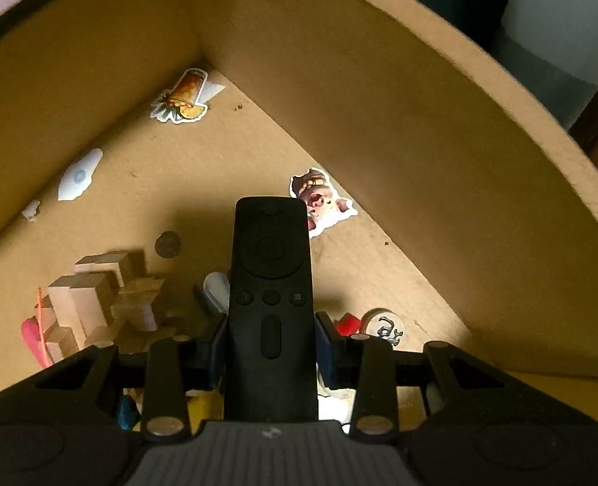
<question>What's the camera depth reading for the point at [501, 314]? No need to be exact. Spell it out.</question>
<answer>Sixteen centimetres</answer>
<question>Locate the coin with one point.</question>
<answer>[167, 244]</answer>
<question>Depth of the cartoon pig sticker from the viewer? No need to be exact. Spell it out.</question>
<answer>Twenty-three centimetres</answer>
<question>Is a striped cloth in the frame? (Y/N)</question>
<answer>N</answer>
